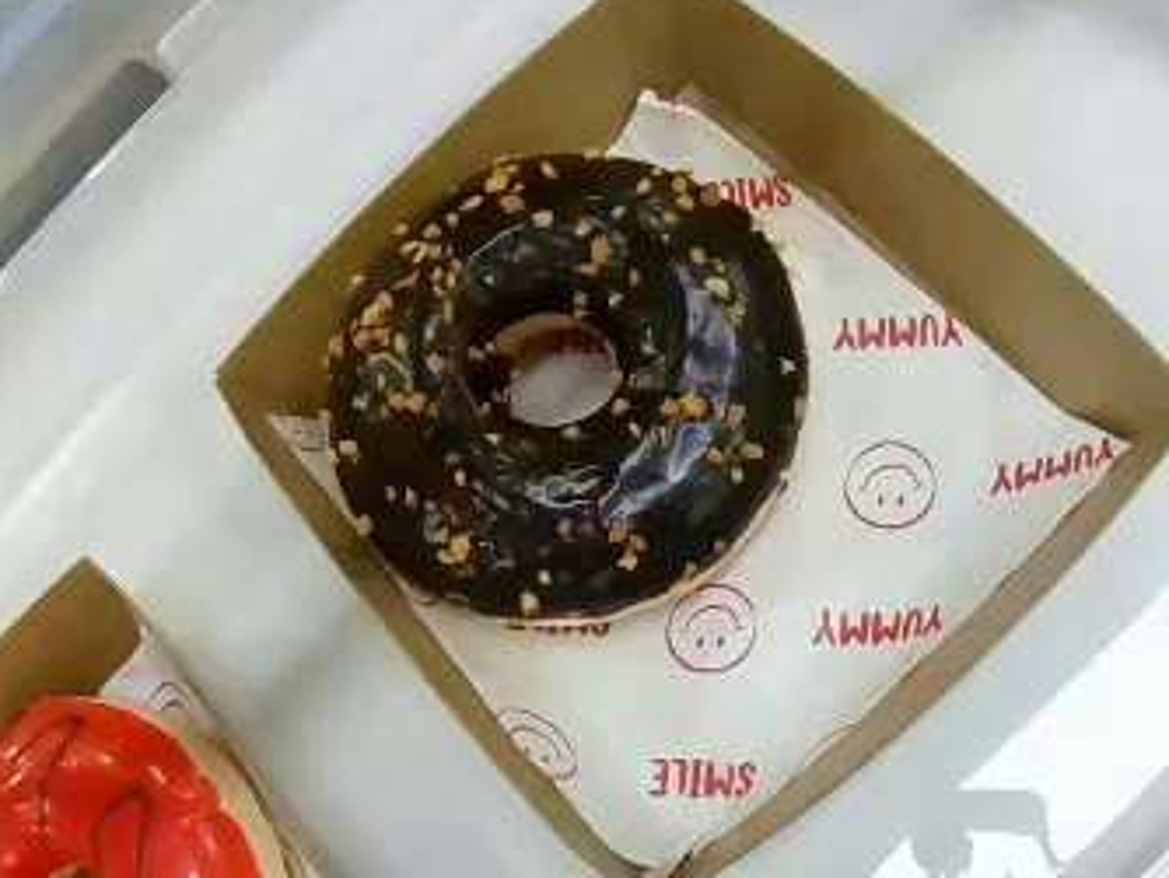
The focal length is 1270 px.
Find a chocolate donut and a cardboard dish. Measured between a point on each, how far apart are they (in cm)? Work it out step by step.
Chocolate donut: pixel (519, 519), depth ≈ 22.2 cm
Cardboard dish: pixel (673, 36), depth ≈ 24.0 cm
Offset across the image ≈ 10.5 cm
Depth offset = 24.0 − 22.2 = 1.8 cm
Total distance = √(offset across the image² + depth offset²) = √(10.5² + 1.8²) = 10.7 cm
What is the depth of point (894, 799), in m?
0.23
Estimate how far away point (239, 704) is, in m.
0.26
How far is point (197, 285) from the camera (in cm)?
27.2
